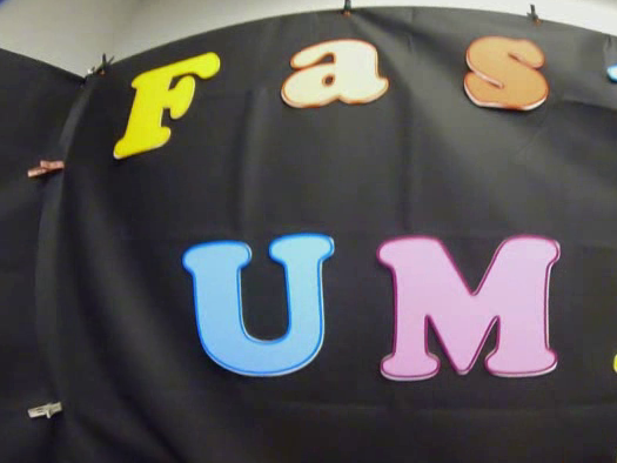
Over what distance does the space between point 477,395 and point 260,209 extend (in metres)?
0.561

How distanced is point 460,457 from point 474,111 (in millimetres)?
765

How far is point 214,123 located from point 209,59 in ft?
0.787

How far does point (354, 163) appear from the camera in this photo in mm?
675

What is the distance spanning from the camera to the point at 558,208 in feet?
1.866

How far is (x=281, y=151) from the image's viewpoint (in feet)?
2.354

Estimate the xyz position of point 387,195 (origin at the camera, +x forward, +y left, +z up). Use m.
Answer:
(0.652, -0.133, 0.074)

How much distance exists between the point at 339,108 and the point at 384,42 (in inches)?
8.14

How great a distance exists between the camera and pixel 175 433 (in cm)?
71.9

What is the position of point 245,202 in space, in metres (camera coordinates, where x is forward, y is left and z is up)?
(0.720, 0.123, 0.066)

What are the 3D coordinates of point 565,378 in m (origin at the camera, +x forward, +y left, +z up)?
(0.519, -0.462, -0.294)

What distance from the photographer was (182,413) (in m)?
0.718

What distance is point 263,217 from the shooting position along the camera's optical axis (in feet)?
2.318

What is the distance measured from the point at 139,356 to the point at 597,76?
4.011 ft

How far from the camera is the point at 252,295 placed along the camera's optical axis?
69.8 cm

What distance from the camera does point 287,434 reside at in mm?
650

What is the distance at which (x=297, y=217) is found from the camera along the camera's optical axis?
689 millimetres

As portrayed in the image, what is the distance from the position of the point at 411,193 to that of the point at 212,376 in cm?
56.2
